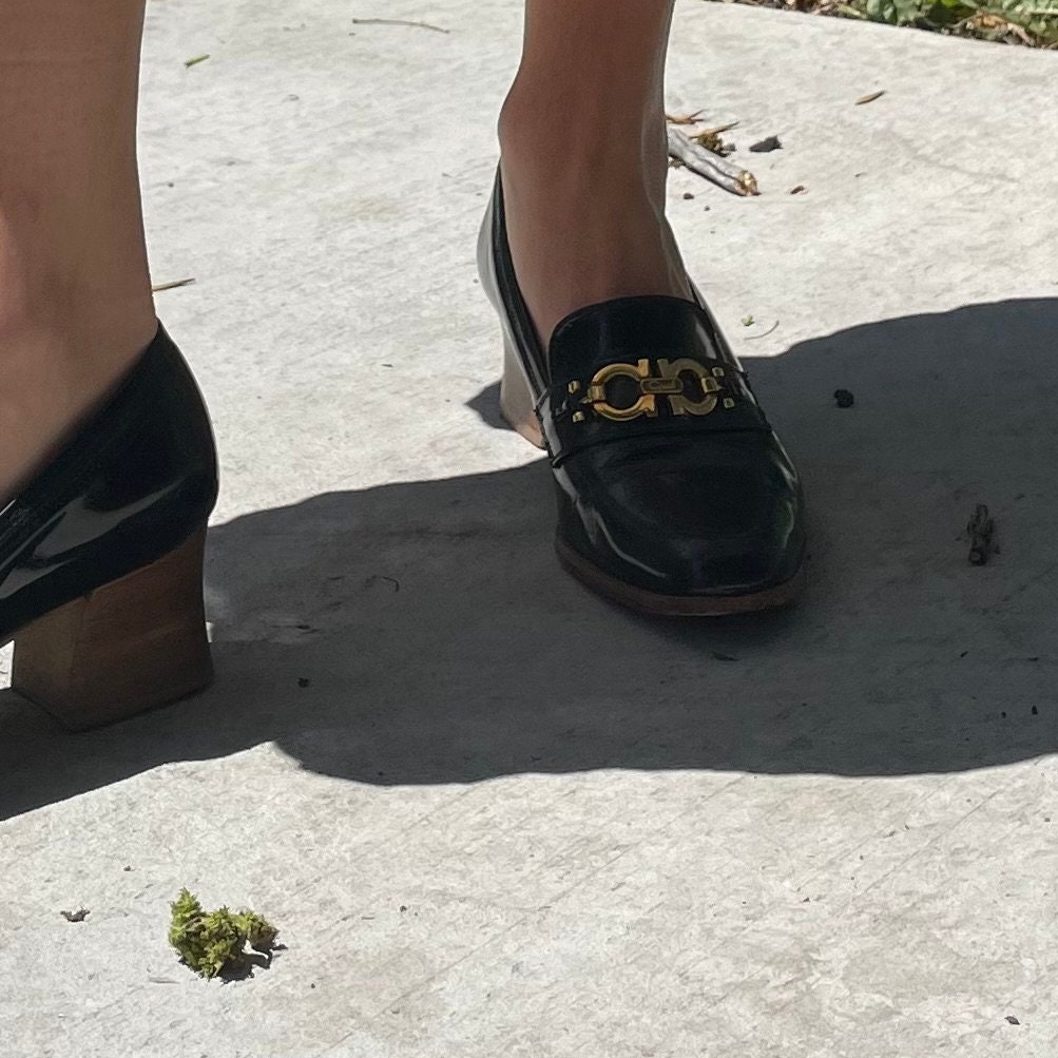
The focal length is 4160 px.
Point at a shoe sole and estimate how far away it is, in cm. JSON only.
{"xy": [54, 677], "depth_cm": 112.7}
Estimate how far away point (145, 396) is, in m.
1.13
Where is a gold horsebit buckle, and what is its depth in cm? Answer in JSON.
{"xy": [653, 387], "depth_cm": 121.3}
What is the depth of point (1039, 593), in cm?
117.3
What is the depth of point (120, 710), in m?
1.13
